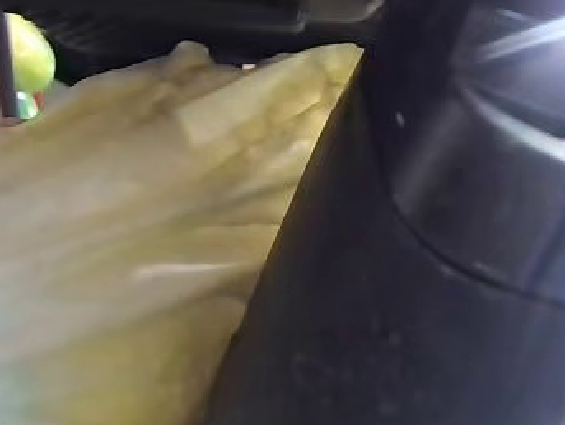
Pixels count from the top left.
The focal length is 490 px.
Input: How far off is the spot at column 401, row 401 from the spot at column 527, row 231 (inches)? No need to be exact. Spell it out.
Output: one inch
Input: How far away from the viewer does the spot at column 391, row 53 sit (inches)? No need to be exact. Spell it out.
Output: two inches
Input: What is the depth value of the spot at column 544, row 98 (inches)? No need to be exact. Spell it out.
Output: two inches
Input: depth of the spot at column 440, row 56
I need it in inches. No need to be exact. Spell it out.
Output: two inches
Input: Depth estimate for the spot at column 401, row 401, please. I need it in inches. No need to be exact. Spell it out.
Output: two inches
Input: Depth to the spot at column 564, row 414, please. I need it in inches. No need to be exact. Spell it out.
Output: two inches
